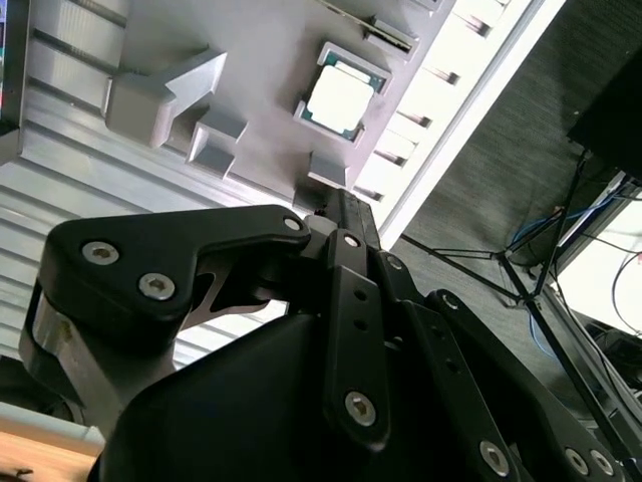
Is it more than 1 m from the camera to the spot at pixel (611,321)? Return JSON.
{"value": true}
Camera-to-spot at pixel (299,203) range, in meters? Return JSON.
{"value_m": 0.343}
For this image, determine the depth of the spot at pixel (316,259). (in meters) Return JSON.
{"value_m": 0.110}
The spot at pixel (549,309) — depth, in meters? Return JSON.
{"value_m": 1.081}
distance camera the spot at pixel (584,345)
(in meters) Return JSON.
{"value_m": 1.072}
The spot at pixel (499,196) and the spot at pixel (296,379): which one is nearer to the camera? Return JSON.
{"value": "spot at pixel (296,379)"}
Checking: how far is the spot at pixel (584,345) from the spot at pixel (611,321), in meters? Return JSON.
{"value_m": 0.428}
how far away is the spot at pixel (296,379) from the spot at pixel (499,196)
(in meters) Return JSON.
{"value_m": 1.350}
